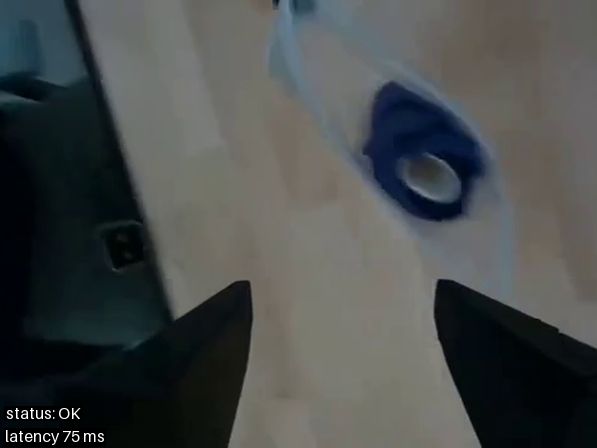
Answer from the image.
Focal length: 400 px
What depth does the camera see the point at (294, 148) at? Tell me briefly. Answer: I'd estimate 31.6 cm.
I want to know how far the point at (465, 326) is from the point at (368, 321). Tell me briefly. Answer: Straight line: 22.7 cm.
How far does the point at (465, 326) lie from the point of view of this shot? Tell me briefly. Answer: 8.6 cm, roughly.
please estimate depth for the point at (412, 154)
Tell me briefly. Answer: 15.1 cm.
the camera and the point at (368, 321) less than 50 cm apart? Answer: Yes.
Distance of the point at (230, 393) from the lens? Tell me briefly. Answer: 8.6 cm, roughly.
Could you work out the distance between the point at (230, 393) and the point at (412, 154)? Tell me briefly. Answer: Straight line: 10.7 cm.
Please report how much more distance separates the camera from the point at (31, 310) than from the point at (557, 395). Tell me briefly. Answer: My estimate is 62.1 cm.
